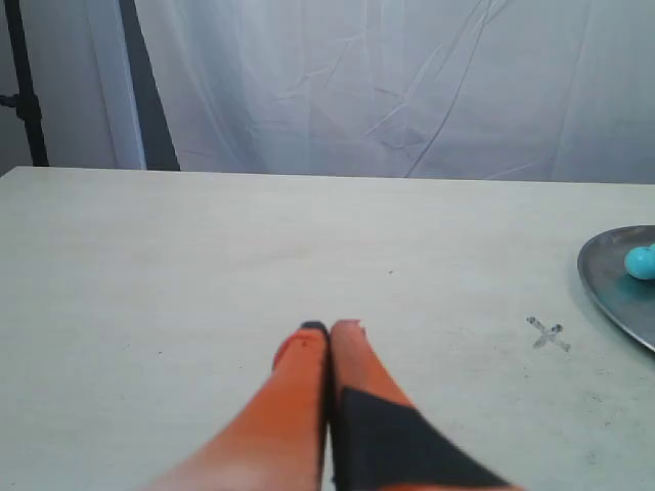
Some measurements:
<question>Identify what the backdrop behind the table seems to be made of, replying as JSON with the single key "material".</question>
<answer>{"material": "plastic sheeting"}</answer>
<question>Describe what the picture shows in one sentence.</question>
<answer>An orange and black gripper points over a mostly empty white table with an X mark on it, and a dark round dish holding something turquoise is partly visible at the right edge.</answer>
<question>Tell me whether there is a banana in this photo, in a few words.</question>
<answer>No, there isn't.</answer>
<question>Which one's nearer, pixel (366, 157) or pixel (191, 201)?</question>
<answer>Pixel (191, 201).</answer>
